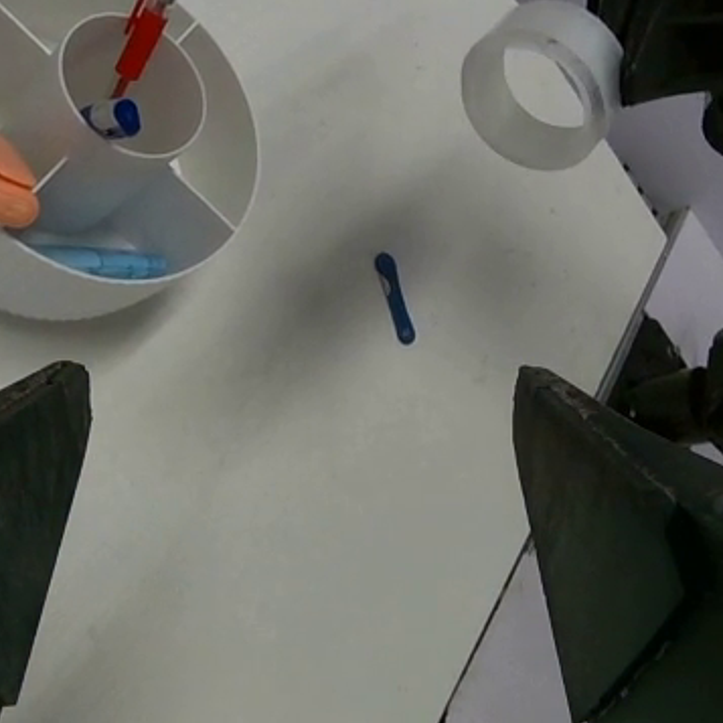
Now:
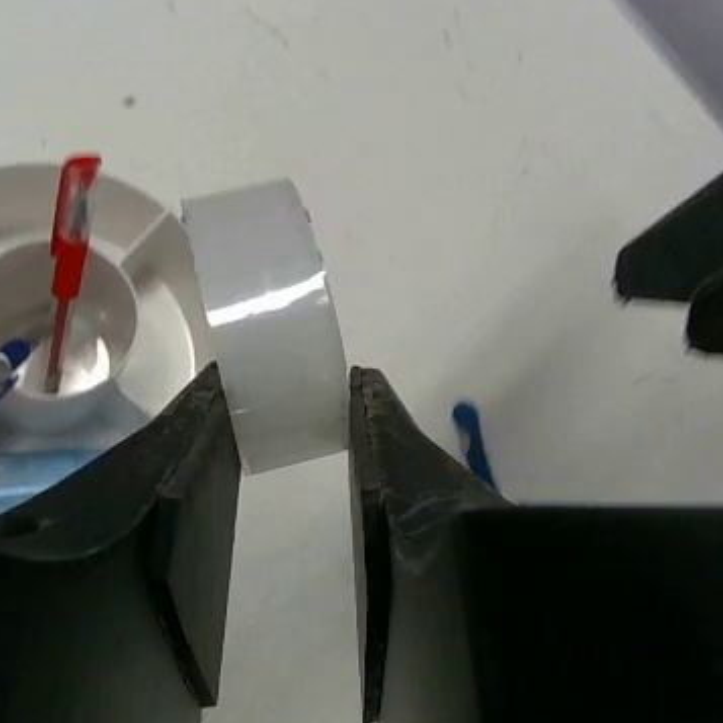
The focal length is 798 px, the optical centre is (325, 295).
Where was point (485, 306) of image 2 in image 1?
[394, 175]
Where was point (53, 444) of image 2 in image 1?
[66, 241]
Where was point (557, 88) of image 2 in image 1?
[438, 2]
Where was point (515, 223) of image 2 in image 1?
[413, 110]
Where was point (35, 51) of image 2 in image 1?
out of view
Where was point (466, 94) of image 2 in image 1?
out of view
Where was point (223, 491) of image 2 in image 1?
on the gripper
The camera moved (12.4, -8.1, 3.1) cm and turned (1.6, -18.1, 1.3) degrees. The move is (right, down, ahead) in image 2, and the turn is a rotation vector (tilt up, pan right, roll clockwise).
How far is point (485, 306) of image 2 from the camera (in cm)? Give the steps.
Same point in image 1: (394, 175)
Lens distortion: small
Corrected for the turn = (394, 175) rotated by (-1.6, 18.1, -1.3) degrees = (661, 184)
Shift in x = 661 - 485 = 176 px
Pixels from centre = 661 - 325 = 336 px
Depth = (focal length * move right - pixels from centre * move ahead) / shift = (798 * 12.4 - 336 * 3.1) / 176 = (9895.2 - 1041.6) / 176 = 8853.6 / 176 = 50.3 cm
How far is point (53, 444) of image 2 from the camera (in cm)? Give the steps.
Same point in image 1: (66, 241)
Lens distortion: small
Corrected for the turn = (66, 241) rotated by (-1.6, 18.1, -1.3) degrees = (326, 268)
Shift in x = 326 - 53 = 273 px
Pixels from centre = 326 - 325 = 1 px
Depth = (focal length * move right - pixels from centre * move ahead) / shift = (798 * 12.4 - 1 * 3.1) / 273 = (9895.2 - 3.1) / 273 = 9892.1 / 273 = 36.2 cm
